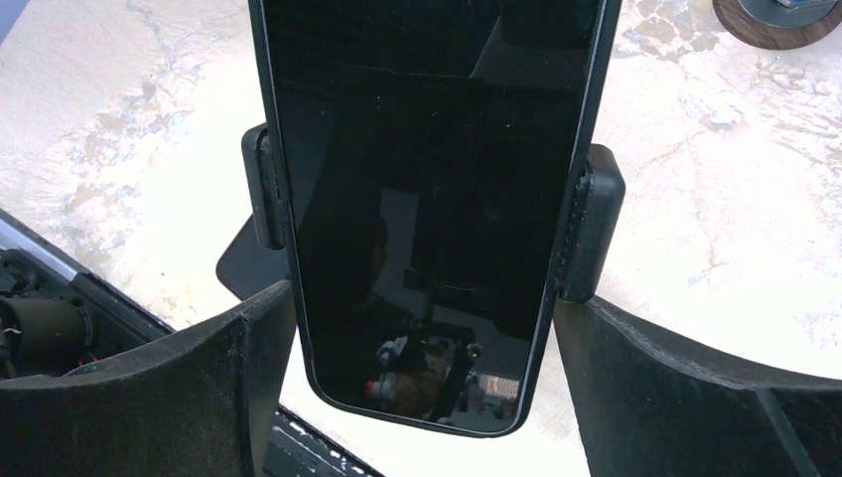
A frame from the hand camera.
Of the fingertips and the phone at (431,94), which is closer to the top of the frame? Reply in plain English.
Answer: The phone at (431,94) is nearer the top of the frame than the fingertips.
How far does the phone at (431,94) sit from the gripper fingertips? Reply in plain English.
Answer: That's about 74 mm.
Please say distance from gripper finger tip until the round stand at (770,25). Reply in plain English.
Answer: The gap is 354 mm.
